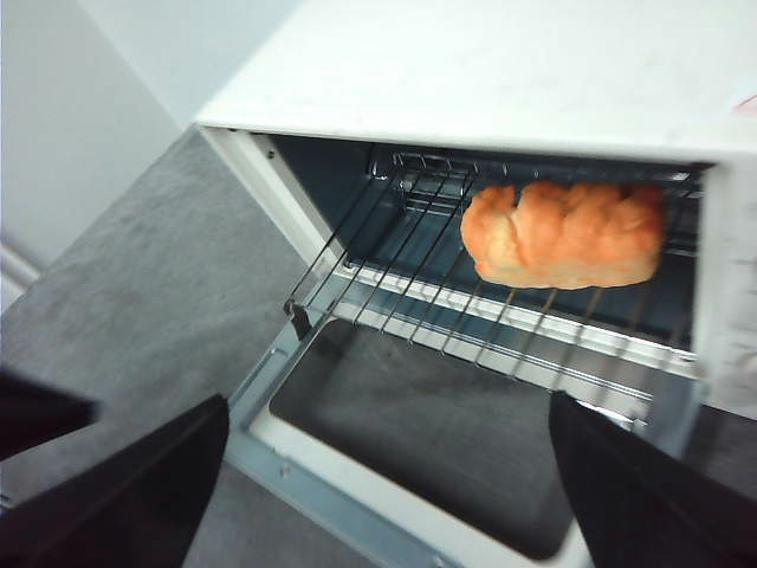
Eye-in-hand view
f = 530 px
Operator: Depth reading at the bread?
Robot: The range from the camera to the bread is 27.2 cm.
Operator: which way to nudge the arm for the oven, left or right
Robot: To line up with the oven, the gripper must shift right.
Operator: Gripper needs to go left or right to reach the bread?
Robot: To grasp the bread, the jaws have to slide right.
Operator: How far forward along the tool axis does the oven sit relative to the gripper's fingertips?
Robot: Along where the gripper points, the separation between its tips and the oven is 13.8 cm.
